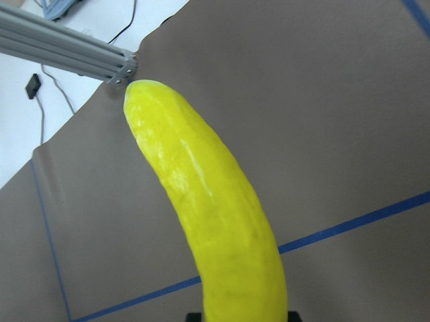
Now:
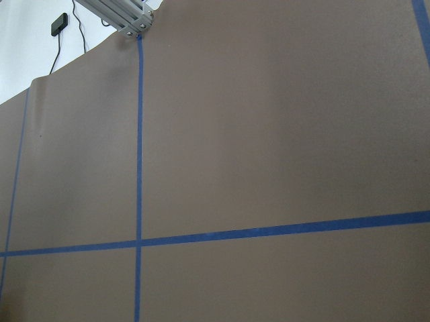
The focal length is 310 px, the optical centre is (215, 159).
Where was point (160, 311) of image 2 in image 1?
out of view
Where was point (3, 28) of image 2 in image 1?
out of view
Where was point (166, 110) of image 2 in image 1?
hidden
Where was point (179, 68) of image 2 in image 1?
hidden
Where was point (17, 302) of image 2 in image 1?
out of view
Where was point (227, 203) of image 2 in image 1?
hidden
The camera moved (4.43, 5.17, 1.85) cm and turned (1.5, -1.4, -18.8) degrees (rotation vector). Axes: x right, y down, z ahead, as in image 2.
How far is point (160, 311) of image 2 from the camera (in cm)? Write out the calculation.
Match in image 1: out of view, so can't triangulate
Estimated depth: about 41.0 cm
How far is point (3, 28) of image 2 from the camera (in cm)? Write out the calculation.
Match in image 1: out of view, so can't triangulate
Estimated depth: about 125.5 cm
